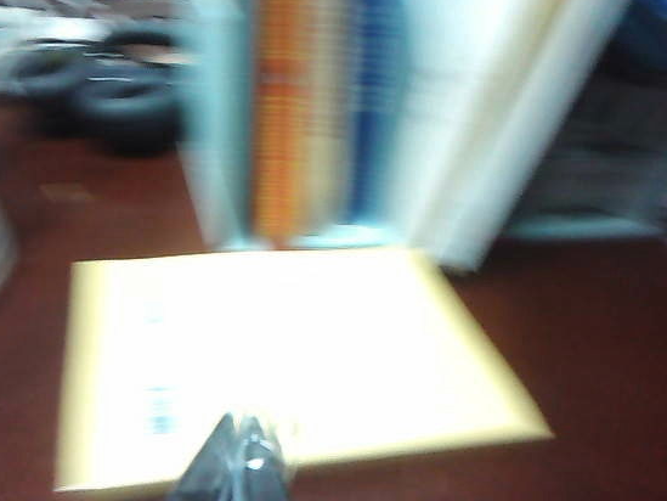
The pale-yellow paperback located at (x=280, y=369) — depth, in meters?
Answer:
0.255 meters
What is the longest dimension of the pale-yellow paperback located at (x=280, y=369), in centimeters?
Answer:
20.9 centimeters
